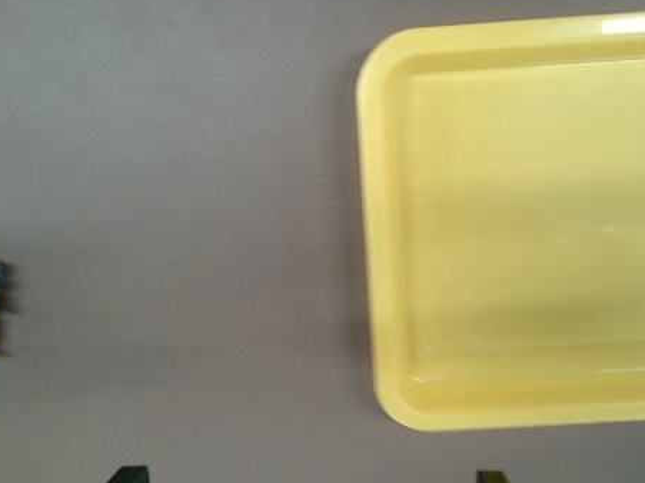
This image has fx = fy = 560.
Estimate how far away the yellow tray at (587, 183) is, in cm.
37.1
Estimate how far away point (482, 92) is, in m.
0.355
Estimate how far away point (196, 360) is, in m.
0.415
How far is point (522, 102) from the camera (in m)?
0.356
